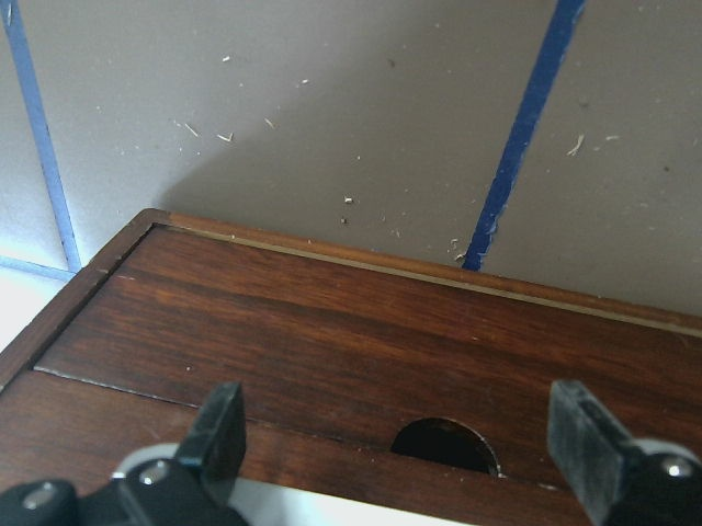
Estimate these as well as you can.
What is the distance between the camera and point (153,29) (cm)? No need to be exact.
Seen from the camera, point (153,29) lies at a depth of 22 cm.

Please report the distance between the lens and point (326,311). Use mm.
Point (326,311) has a depth from the camera of 236 mm.

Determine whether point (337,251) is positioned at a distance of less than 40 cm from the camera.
Yep.

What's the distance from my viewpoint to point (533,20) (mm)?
The camera sees point (533,20) at a depth of 196 mm.

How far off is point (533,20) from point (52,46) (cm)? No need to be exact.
Measured in 3D, the distance from point (52,46) to point (533,20) is 21 cm.

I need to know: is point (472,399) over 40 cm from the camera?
Nope.

